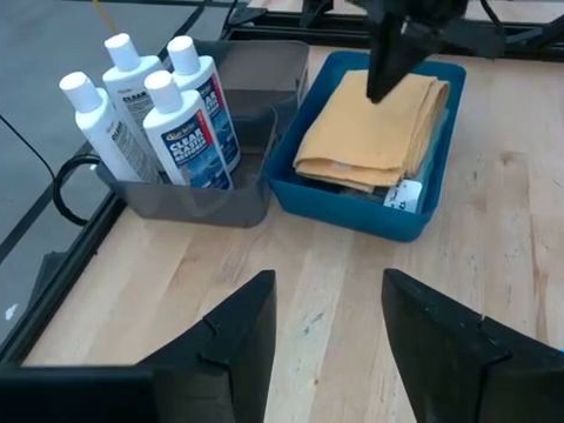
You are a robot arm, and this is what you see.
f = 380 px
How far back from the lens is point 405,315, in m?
0.087 m
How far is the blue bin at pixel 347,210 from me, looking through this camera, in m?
0.403 m
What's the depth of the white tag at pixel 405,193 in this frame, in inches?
16.2 in
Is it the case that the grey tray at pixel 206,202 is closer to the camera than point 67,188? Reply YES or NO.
YES
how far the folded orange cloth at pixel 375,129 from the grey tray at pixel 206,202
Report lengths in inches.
8.3 in
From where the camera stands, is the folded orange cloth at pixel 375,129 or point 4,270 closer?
the folded orange cloth at pixel 375,129
